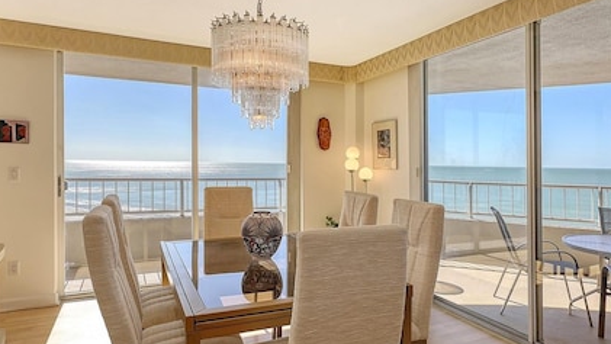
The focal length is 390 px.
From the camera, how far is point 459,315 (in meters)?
3.31

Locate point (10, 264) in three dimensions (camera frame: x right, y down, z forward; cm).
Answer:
(-253, 80, 323)

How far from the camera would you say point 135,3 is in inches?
111

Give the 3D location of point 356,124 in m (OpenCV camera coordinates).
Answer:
(0.62, -0.58, 4.73)

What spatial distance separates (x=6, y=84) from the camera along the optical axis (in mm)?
3198

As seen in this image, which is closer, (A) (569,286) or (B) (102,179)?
(A) (569,286)

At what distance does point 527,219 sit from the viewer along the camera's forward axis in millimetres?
2816

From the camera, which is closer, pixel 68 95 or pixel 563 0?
pixel 563 0

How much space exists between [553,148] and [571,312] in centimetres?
120

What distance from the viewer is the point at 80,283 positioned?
12.4 feet

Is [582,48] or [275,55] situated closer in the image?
[275,55]

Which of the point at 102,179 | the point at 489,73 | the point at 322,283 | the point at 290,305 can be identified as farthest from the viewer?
the point at 102,179

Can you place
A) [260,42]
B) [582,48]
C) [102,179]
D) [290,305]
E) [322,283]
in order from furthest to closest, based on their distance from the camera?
[102,179] > [582,48] > [260,42] > [290,305] > [322,283]

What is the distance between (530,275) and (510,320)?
470mm

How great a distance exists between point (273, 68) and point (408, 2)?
4.30ft

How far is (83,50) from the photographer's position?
3328 mm

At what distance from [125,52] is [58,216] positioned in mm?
1618

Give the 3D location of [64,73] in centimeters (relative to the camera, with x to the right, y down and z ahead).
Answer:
(-226, -92, 353)

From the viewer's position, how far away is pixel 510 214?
305 centimetres

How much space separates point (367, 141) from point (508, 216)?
1.96 m

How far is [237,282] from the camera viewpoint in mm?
1818

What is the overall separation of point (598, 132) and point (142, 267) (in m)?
4.25

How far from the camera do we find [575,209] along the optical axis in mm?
2691
